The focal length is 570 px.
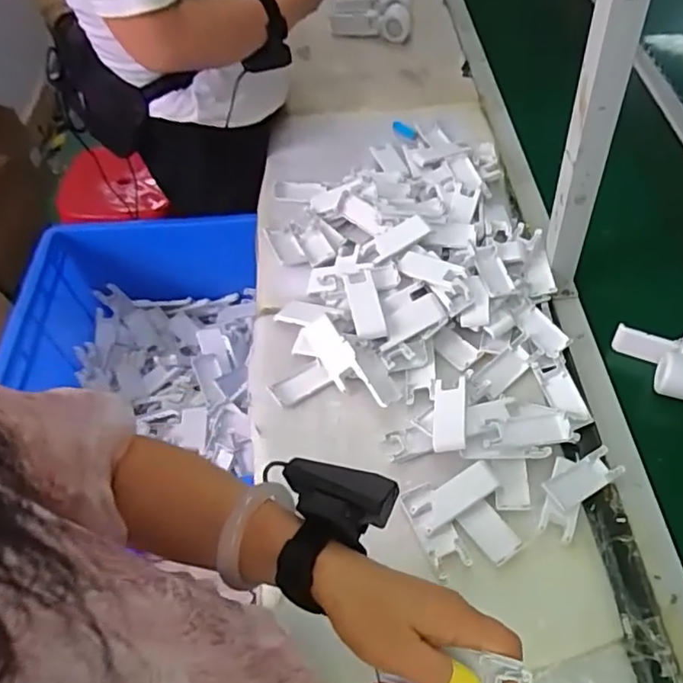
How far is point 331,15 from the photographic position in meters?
1.314

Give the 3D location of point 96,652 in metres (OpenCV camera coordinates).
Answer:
(-0.104, 0.136, 0.256)

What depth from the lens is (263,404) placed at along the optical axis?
2.377 ft

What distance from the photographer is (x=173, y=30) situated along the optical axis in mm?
914

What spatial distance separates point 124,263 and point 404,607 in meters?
0.968

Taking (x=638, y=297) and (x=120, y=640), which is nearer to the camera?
(x=120, y=640)

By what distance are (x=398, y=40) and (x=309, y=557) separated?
119.0cm

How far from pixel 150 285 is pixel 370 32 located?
68.5 cm

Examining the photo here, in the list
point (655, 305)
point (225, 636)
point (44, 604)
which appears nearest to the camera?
point (44, 604)

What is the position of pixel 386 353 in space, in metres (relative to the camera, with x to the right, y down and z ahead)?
(0.062, 0.019, 0.721)

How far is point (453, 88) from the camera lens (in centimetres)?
114.7

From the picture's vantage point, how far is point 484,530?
567mm

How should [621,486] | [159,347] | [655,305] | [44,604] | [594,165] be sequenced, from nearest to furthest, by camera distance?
[44,604]
[621,486]
[594,165]
[655,305]
[159,347]

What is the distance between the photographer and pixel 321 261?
32.87 inches

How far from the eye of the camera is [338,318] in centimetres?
76.8

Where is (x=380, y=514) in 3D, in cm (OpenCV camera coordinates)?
(2.7, 11.3, 35.8)

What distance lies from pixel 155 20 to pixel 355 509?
818 millimetres

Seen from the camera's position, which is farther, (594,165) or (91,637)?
(594,165)

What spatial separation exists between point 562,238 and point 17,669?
713 millimetres

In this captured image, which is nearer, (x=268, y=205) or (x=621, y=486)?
(x=621, y=486)

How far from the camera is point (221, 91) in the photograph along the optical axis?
963 millimetres

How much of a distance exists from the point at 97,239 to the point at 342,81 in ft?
1.778

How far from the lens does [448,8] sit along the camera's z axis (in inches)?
54.61
